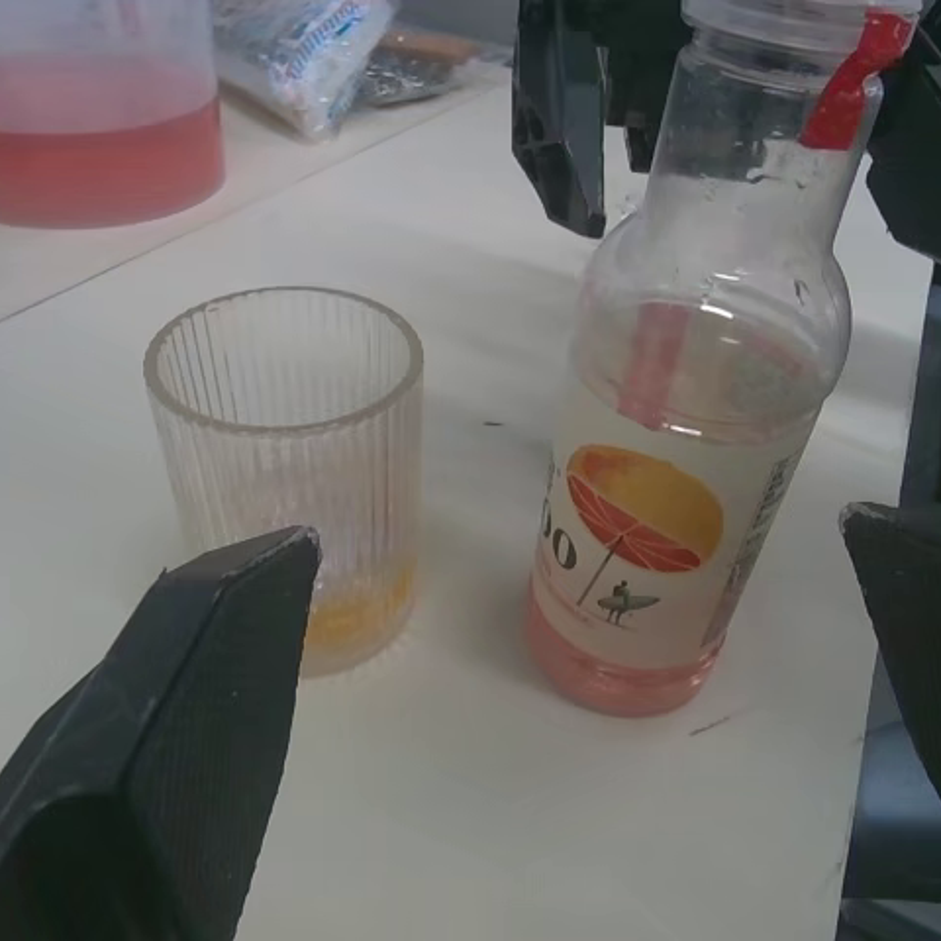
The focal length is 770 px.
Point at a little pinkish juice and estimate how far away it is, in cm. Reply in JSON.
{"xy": [620, 665], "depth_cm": 20.9}
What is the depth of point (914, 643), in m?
0.085
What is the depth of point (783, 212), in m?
0.146
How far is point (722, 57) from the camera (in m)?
0.133
